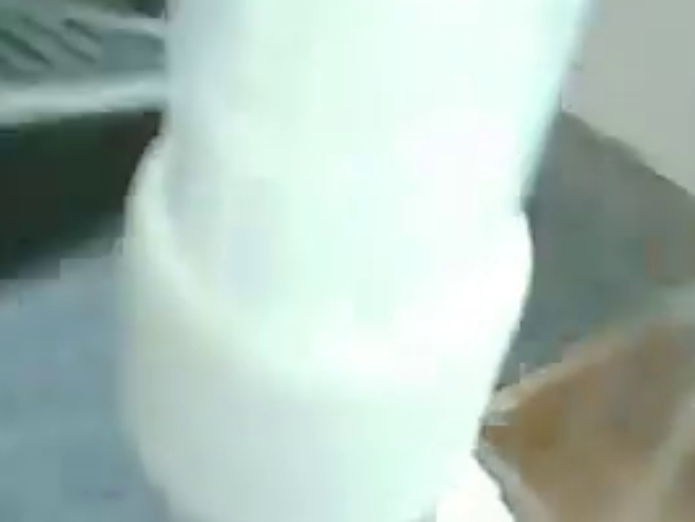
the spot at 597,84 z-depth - 490 mm.
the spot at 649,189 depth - 459 mm.
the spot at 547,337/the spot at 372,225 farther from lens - The spot at 547,337.
